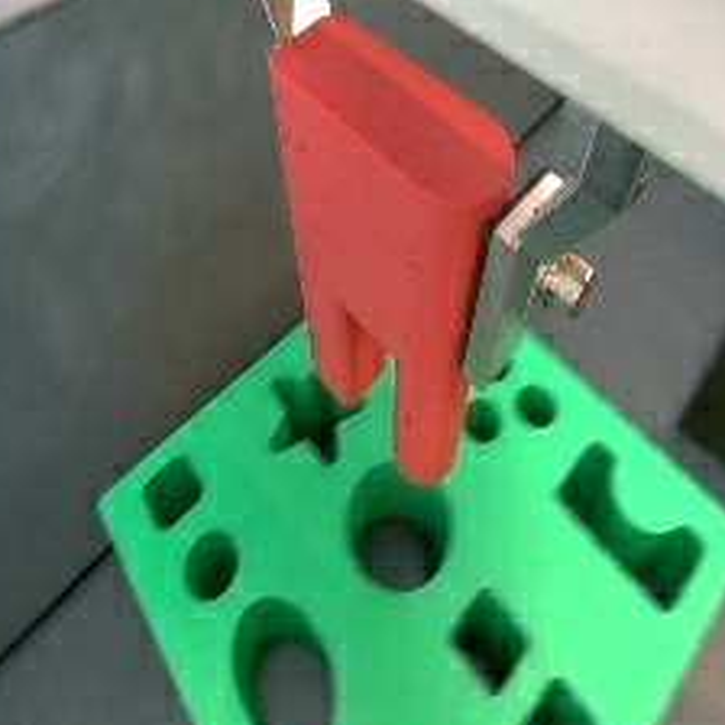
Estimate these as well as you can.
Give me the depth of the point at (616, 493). Roughly 0.249 m from the viewpoint.
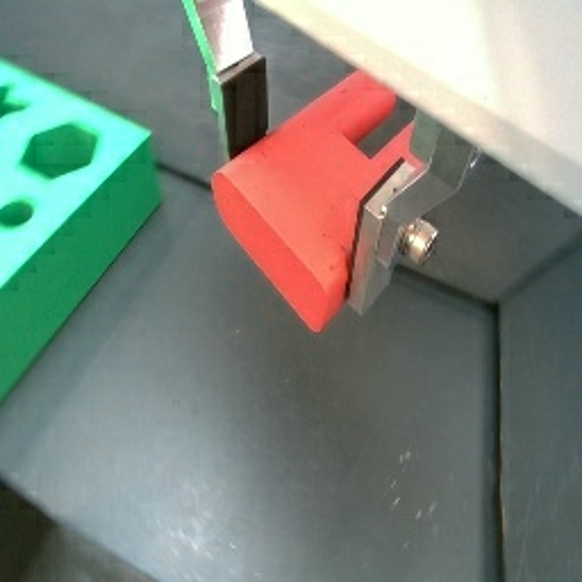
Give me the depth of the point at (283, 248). Roughly 0.134 m from the viewpoint.
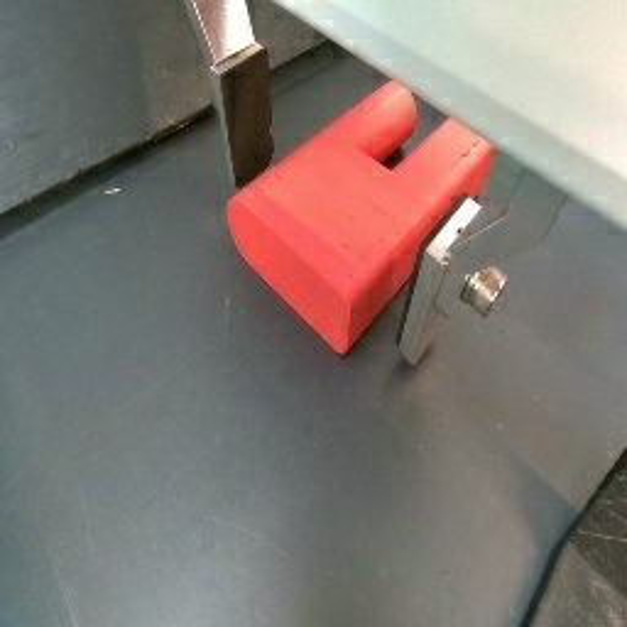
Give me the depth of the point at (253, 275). Roughly 0.154 m from the viewpoint.
